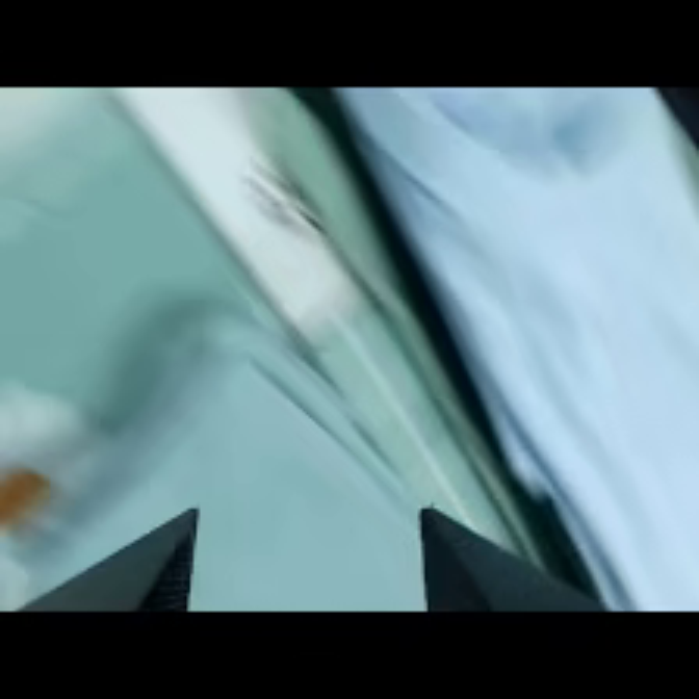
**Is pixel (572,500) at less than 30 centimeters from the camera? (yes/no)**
no

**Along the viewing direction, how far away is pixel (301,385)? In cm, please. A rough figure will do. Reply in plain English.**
I'd estimate 44 centimeters.

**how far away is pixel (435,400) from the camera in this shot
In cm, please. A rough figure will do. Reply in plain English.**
The depth is 45 centimeters.

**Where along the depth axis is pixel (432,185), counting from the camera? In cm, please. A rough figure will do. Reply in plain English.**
45 centimeters from the camera.

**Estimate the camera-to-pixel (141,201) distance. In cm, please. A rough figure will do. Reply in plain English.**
Close to 41 centimeters.

